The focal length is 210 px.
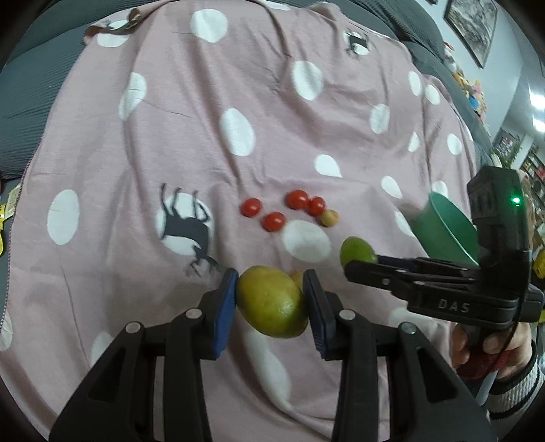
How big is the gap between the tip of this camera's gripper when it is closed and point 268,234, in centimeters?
14.2

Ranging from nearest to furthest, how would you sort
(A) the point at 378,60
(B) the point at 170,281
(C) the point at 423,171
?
(B) the point at 170,281, (A) the point at 378,60, (C) the point at 423,171

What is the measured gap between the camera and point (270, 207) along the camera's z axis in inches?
12.05

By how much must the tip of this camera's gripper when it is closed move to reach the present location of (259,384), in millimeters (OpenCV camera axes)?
(-10, 96, 1)

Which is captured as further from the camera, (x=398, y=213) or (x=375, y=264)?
(x=398, y=213)

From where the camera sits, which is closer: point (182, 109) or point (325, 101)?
point (182, 109)

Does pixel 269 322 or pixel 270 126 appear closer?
pixel 269 322

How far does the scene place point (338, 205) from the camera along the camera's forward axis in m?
0.337

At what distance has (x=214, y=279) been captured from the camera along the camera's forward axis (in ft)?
0.681

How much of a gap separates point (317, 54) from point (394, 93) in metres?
0.212

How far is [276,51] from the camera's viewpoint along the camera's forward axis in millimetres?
252

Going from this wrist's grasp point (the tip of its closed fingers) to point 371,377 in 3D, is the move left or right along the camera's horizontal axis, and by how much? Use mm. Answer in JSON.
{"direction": "right", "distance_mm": 30}

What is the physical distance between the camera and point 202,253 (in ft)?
0.720

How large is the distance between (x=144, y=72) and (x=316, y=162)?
1.082 feet

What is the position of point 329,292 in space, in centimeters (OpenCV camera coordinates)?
(2.8, 3.4, 9.6)

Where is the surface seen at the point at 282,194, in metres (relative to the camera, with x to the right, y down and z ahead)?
(0.016, -0.043, 0.319)

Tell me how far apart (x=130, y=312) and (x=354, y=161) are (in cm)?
46.7

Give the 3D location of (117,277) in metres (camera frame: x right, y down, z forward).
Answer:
(-0.145, 0.052, 0.151)

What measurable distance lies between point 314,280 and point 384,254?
0.776ft

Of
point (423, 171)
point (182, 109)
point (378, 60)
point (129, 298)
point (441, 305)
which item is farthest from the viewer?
point (423, 171)

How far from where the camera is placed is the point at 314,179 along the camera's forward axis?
1.104 feet

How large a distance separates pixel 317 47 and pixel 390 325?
44.0 centimetres

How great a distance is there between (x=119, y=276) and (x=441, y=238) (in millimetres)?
437

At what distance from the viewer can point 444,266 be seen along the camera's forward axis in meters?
0.139

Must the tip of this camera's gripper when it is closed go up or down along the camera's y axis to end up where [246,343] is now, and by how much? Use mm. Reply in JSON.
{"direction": "down", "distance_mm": 59}

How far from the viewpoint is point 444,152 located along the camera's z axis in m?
0.457

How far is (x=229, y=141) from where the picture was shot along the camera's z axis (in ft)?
0.866
